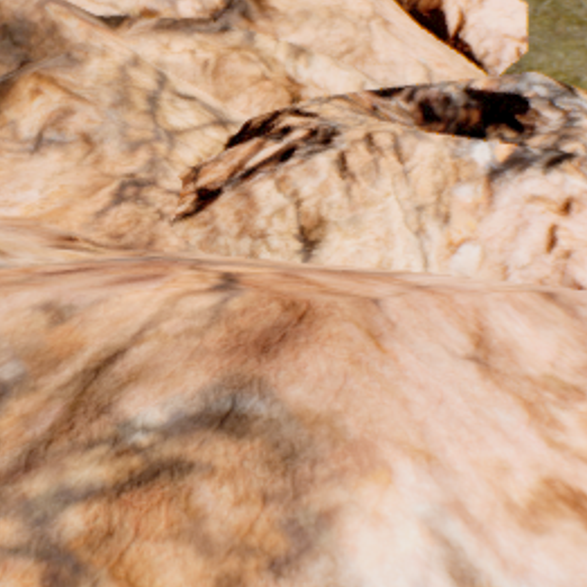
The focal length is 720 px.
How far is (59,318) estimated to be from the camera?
10.5 ft

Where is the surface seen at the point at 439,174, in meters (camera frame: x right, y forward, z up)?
(1.31, 7.14, 1.16)

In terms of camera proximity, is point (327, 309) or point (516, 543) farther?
point (327, 309)

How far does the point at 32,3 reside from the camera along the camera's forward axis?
10.7m

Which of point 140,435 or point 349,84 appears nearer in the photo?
point 140,435

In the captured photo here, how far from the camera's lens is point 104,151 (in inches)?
327

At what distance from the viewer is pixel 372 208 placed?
6901mm

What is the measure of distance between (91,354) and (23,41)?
357 inches

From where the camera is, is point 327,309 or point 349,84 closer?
point 327,309

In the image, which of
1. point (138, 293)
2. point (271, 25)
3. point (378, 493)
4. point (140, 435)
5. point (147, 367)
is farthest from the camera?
point (271, 25)

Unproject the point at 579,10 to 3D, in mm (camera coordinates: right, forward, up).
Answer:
(6305, 17524, 6538)

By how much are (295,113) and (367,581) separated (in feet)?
23.4

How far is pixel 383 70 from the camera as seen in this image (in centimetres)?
1461

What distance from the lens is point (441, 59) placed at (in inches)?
599

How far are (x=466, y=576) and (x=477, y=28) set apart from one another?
1598 centimetres

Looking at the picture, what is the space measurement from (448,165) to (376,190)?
0.76 m

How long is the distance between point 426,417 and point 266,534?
784 millimetres

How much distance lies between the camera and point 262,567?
2.24 m

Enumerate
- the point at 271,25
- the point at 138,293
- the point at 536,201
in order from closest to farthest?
the point at 138,293 < the point at 536,201 < the point at 271,25

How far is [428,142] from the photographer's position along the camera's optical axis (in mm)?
7236

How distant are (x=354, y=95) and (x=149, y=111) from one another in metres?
2.70

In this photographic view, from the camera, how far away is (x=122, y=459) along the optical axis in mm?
2526

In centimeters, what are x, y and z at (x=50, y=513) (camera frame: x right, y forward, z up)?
(-83, 239, -74)
